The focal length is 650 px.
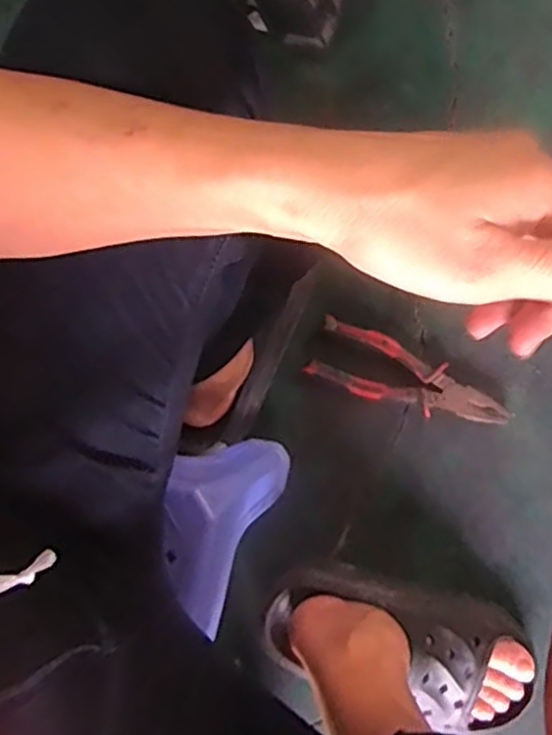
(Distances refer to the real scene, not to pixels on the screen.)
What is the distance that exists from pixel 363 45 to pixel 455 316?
0.306m

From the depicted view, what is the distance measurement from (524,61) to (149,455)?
0.524 m

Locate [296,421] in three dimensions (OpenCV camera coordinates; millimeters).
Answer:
(29, 46, 681)

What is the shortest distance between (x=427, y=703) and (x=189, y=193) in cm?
52.1

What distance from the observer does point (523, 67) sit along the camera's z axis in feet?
1.988

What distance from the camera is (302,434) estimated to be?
680 mm

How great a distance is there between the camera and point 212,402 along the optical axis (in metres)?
0.622

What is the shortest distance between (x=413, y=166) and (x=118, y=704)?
1.133 feet

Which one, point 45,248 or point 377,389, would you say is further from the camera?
point 377,389

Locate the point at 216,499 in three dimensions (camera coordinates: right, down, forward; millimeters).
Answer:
(-36, 92, 559)

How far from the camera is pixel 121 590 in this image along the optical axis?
44.9 cm

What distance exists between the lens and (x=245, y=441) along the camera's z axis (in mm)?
672

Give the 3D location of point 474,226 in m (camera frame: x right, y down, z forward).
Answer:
(0.059, -0.042, 0.183)

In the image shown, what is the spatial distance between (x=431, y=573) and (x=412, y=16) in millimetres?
573

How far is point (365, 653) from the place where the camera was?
547 millimetres

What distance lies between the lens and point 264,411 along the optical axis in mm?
689

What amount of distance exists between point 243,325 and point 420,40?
361mm

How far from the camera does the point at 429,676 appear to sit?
1.948ft

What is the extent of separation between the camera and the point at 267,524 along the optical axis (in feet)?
2.208
